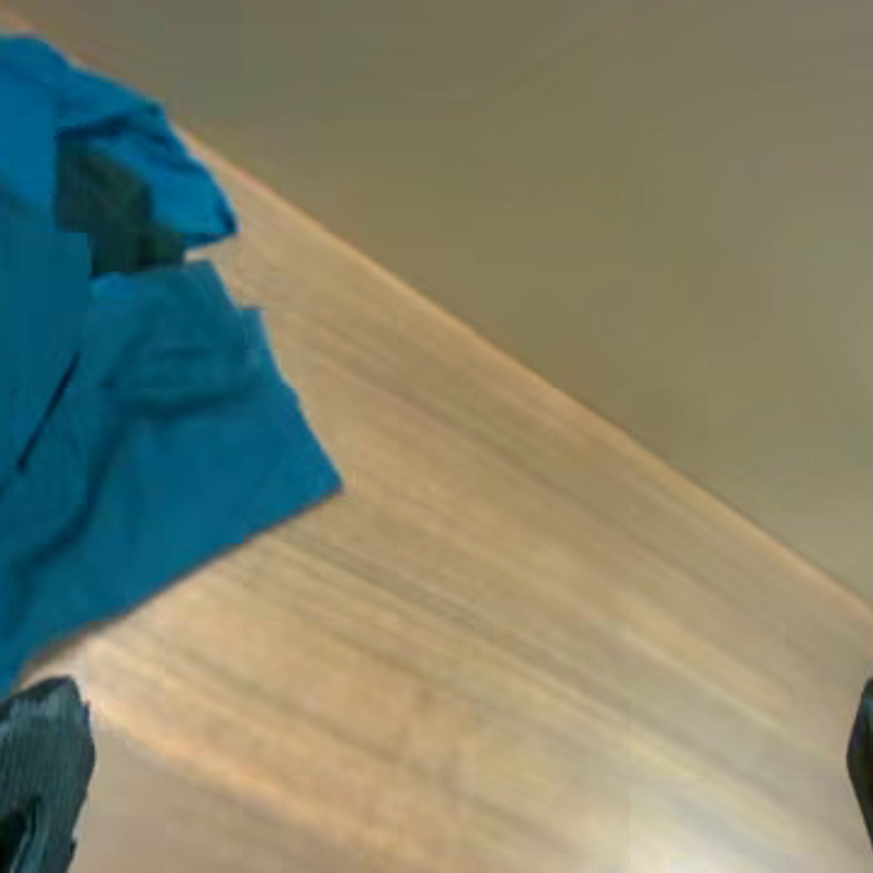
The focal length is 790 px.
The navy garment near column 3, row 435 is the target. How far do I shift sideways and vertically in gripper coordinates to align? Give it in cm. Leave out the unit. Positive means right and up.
-23.2, -9.5
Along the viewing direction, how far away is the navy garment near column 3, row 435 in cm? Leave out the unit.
38.4
